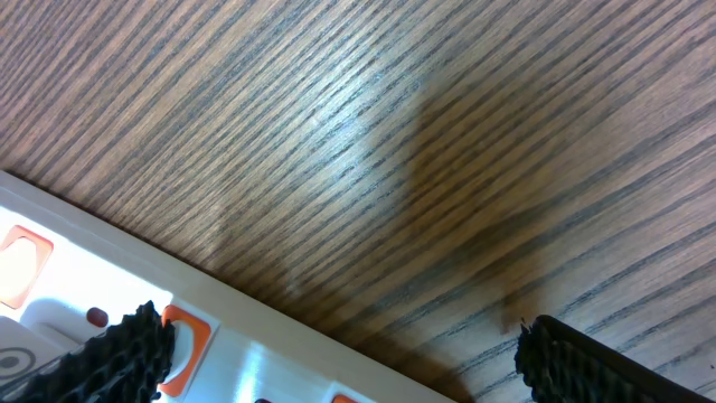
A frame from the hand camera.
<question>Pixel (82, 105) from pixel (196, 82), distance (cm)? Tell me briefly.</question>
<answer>Close to 4.3 centimetres.</answer>
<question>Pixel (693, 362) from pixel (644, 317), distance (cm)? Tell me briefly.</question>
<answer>Close to 1.7 centimetres.</answer>
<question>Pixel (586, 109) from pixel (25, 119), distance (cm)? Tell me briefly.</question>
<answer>Close to 17.4 centimetres.</answer>
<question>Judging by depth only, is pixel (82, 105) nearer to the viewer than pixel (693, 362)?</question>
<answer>no</answer>
